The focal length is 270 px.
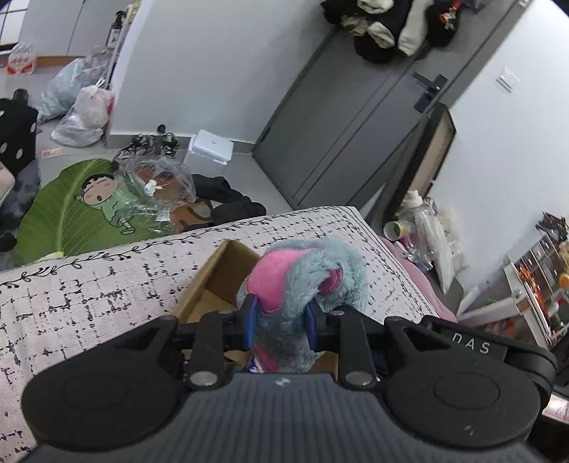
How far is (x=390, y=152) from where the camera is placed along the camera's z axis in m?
1.085

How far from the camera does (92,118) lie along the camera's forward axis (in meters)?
0.830

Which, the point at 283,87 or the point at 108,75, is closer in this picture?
the point at 108,75

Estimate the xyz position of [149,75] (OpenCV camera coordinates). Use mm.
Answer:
(-558, -686, 860)

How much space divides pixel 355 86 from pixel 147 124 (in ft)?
3.373

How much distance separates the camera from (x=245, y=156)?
1.595 m

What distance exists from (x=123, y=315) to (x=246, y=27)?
1.231 metres

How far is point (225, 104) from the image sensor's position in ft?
4.058

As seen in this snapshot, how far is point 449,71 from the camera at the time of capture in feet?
2.641

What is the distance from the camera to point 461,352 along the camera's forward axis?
61 millimetres

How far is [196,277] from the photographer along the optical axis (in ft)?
0.729

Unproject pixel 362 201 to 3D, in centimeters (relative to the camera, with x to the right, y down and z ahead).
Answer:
(38.2, -17.3, 121.2)

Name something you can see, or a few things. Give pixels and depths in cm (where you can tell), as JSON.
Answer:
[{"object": "white bedspread", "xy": [89, 285], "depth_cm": 22.7}, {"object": "open cardboard box", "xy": [217, 274]}, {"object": "grey-blue plush toy", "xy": [306, 285], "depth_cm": 12.5}, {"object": "green leaf-shaped mat", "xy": [71, 210], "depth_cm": 70.3}, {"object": "white box", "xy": [212, 146], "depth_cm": 118.0}, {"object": "grey door", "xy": [341, 121], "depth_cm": 121.6}]

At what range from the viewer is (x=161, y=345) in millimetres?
72

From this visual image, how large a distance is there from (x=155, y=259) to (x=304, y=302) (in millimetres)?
241

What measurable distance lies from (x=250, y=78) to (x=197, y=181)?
613mm

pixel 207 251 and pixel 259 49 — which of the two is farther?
pixel 259 49

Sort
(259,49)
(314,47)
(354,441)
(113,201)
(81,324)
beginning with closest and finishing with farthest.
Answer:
(354,441)
(81,324)
(113,201)
(259,49)
(314,47)
